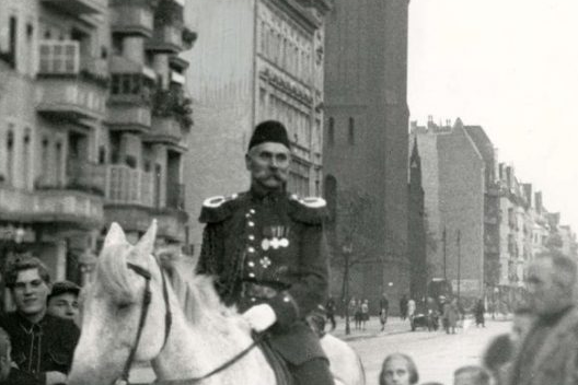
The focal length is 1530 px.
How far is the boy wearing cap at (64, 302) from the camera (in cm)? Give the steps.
Edge pixels: (67, 280), (67, 320)
Physical span ~ 19.3 cm
Span in pixels = 320 - 280 = 40 px
Distance from the camera = focal length * physical span / span in pixels = 1530 * 19.3 / 40 = 738.2 cm
